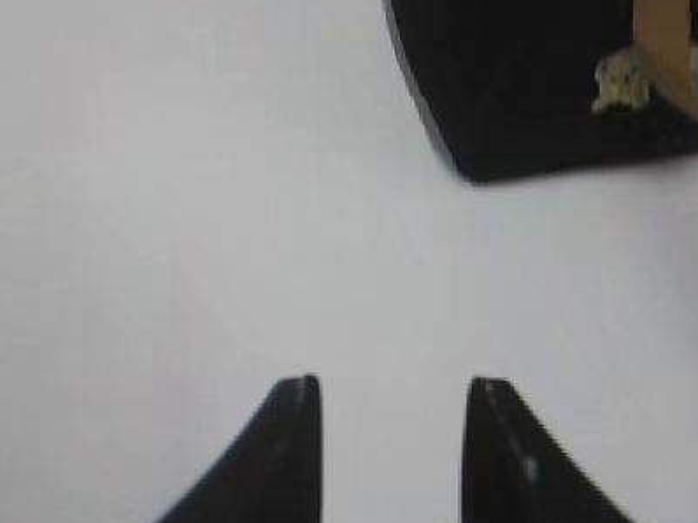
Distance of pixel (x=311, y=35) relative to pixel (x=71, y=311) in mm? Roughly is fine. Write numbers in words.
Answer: one hundred eighty-three millimetres
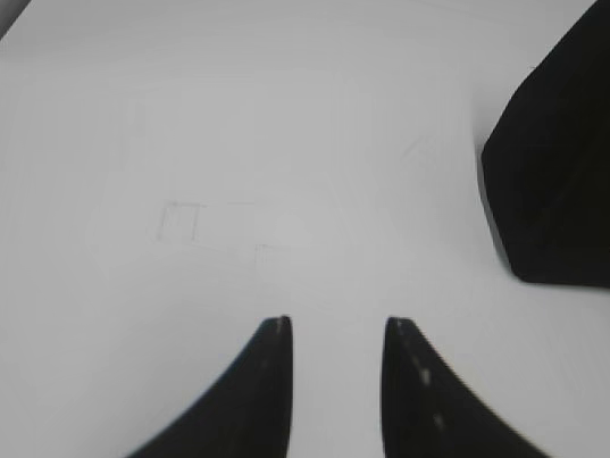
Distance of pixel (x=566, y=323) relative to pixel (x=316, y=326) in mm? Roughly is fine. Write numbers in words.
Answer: one hundred forty-seven millimetres
